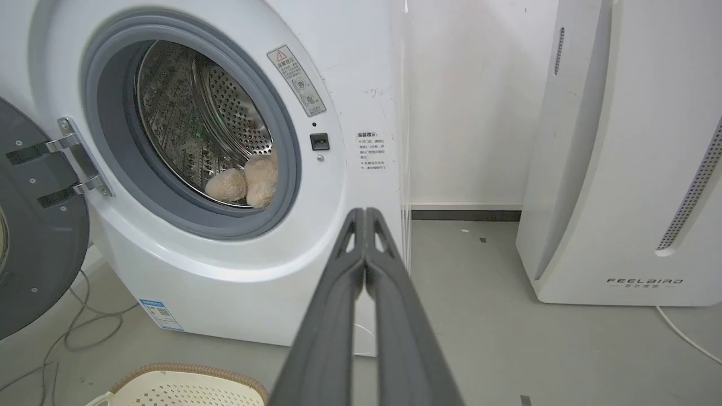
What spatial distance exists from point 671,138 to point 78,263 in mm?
1001

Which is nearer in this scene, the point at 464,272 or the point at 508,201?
the point at 464,272

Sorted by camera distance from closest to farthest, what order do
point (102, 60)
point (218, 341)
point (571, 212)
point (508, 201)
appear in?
1. point (102, 60)
2. point (571, 212)
3. point (218, 341)
4. point (508, 201)

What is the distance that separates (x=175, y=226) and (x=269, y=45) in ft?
1.222

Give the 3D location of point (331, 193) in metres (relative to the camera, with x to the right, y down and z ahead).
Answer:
(-0.041, -0.010, 0.396)

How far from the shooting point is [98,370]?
0.640m

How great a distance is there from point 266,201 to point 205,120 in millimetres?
275

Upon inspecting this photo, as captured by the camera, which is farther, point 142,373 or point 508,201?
point 508,201

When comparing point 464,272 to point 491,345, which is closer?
point 491,345

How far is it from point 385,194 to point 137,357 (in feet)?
2.516

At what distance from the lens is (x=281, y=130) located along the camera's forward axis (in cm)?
35.7

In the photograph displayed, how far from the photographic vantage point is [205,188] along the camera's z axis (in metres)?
0.571

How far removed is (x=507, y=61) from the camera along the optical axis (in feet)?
2.258

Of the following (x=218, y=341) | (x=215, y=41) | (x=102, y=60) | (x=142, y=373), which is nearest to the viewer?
(x=215, y=41)

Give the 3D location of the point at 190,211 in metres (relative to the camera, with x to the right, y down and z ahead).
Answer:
(-0.318, 0.021, 0.515)

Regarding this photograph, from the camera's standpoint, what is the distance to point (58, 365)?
0.655 m

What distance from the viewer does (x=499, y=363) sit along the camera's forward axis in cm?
55.5

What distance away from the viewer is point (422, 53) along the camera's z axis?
71.2 centimetres

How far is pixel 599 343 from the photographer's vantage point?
557 millimetres

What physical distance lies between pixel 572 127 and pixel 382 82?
0.389 metres

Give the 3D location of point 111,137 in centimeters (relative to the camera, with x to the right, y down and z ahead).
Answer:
(-39.8, -10.1, 43.1)

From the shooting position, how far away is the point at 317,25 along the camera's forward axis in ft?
0.894

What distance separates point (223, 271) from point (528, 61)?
84.7 cm
